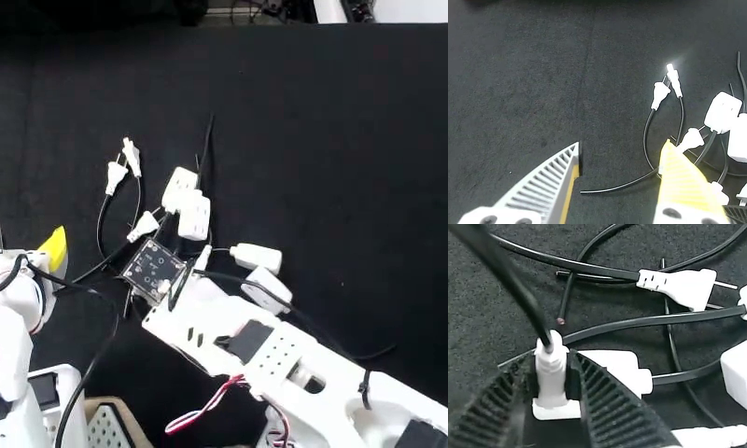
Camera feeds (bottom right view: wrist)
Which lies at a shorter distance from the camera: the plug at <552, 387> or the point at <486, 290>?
plug at <552, 387>

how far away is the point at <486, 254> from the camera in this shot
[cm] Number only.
6.7

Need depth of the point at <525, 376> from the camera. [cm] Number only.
11.5

